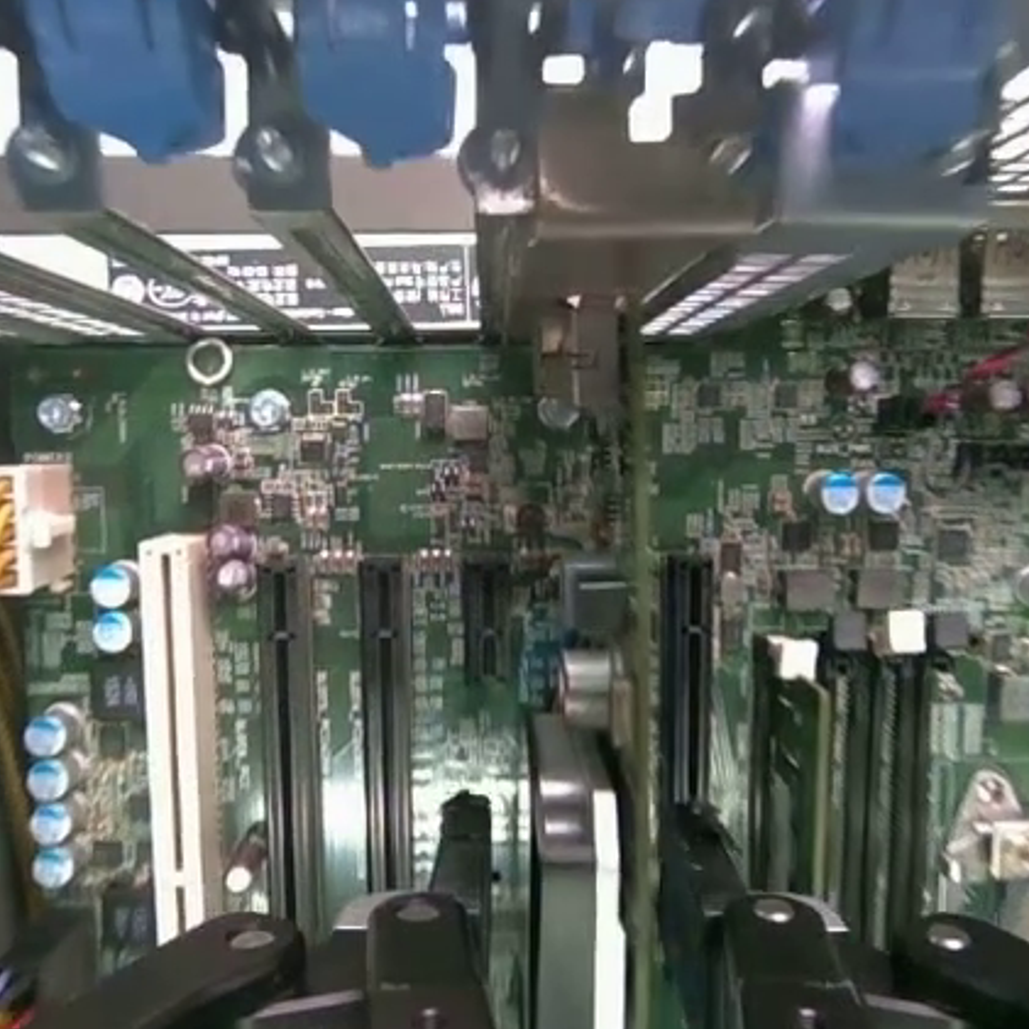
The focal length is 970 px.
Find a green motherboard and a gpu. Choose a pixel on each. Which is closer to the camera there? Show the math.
Green motherboard: at (384, 494), depth ≈ 19.6 cm
Gpu: at (578, 876), depth ≈ 12.2 cm
Depths: 12.2 < 19.6
Answer: gpu
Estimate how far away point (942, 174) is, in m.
0.09
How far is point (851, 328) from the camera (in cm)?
19.5
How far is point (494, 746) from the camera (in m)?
0.20
